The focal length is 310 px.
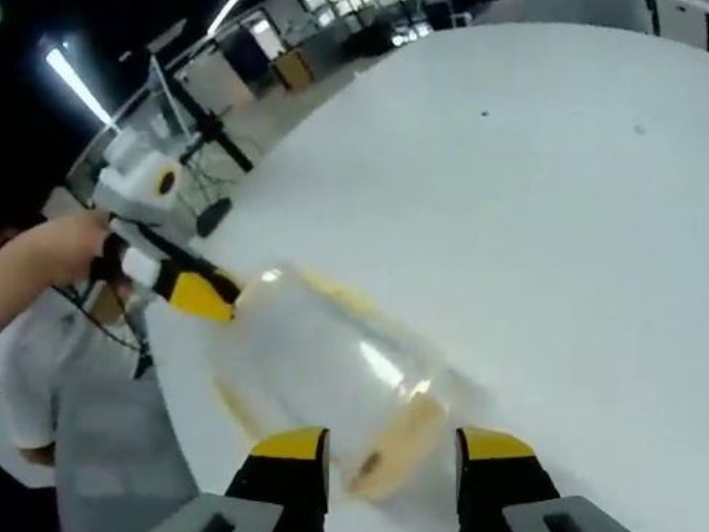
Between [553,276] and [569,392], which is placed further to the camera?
[553,276]

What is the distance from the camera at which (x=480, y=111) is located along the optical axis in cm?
37.3

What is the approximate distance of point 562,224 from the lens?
0.715 ft

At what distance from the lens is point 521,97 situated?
354 millimetres

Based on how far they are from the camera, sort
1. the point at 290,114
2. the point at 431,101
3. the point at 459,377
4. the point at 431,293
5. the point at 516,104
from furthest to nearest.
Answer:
the point at 290,114 > the point at 431,101 > the point at 516,104 > the point at 431,293 > the point at 459,377

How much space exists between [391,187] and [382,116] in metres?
0.229

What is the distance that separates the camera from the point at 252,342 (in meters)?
0.328

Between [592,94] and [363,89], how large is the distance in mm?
526

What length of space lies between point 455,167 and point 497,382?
0.241 m

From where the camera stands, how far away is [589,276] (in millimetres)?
181

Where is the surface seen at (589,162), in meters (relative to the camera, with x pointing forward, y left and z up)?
(0.234, -0.234, 0.110)

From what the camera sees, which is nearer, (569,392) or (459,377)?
(569,392)

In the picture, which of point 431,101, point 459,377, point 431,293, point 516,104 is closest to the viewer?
point 459,377

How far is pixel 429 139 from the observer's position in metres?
0.386

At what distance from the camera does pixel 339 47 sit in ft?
12.939

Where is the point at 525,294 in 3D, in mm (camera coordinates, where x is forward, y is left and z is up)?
(204, -126, -20)

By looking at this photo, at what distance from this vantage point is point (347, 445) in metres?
0.207

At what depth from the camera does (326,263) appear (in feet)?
1.107

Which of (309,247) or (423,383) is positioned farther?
(309,247)

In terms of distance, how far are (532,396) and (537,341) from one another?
4.0cm

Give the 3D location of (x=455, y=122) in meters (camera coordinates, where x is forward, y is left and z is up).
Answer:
(0.385, -0.136, 0.205)

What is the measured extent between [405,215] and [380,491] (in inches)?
10.16

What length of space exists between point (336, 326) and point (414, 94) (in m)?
0.463
